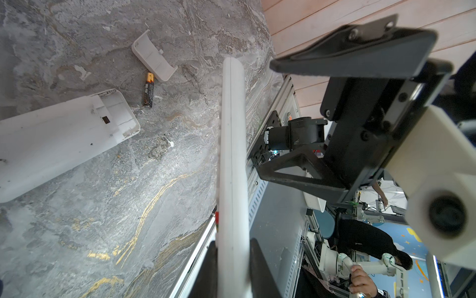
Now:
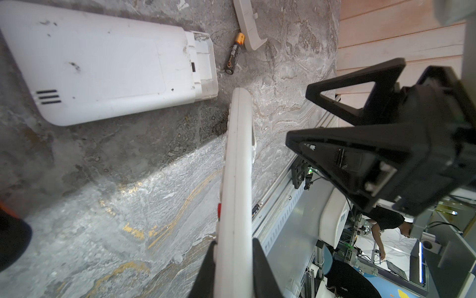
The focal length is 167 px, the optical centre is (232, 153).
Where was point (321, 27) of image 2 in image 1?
[242, 27]
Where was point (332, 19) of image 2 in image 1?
[253, 14]
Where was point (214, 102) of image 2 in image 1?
[142, 134]
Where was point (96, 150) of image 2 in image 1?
[44, 207]
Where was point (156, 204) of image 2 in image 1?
[112, 229]
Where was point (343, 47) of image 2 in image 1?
[277, 32]
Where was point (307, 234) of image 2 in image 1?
[291, 207]
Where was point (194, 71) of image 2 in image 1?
[108, 122]
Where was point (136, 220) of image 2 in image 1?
[98, 246]
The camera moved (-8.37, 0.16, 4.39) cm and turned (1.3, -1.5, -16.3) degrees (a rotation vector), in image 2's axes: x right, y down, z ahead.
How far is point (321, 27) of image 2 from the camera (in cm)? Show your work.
In image 1: (242, 27)
Lens distortion: small, but non-square pixels can throw off triangulation
Estimated depth ≈ 37.4 cm
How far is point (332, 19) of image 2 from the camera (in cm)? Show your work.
In image 1: (253, 14)
Lens distortion: small, but non-square pixels can throw off triangulation
Estimated depth ≈ 41.8 cm
